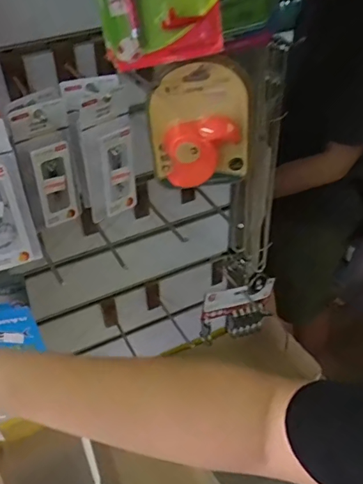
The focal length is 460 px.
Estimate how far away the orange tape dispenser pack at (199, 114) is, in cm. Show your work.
Edge pixels: (198, 60), (198, 186)
Real span ≈ 13.8 cm
Span in pixels = 186 - 60 = 126 px
Distance = focal length · real span / span in pixels = 460 · 13.8 / 126 = 50.4 cm
